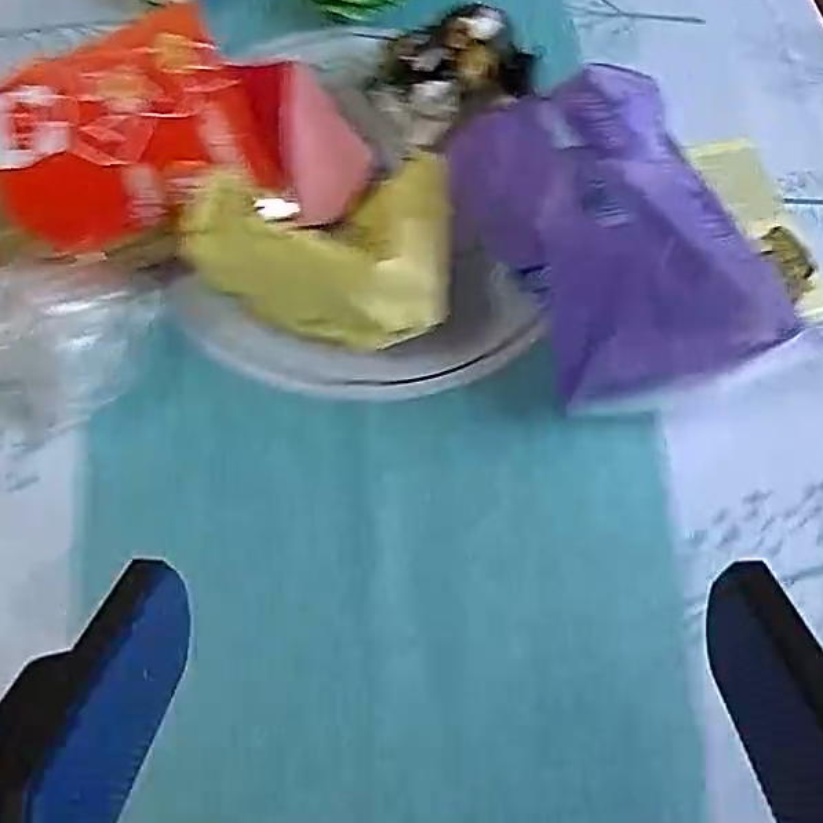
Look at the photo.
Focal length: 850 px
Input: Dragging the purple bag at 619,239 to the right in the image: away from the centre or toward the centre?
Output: away from the centre
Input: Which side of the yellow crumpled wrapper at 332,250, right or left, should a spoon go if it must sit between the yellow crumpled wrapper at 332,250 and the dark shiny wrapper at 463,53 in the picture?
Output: right
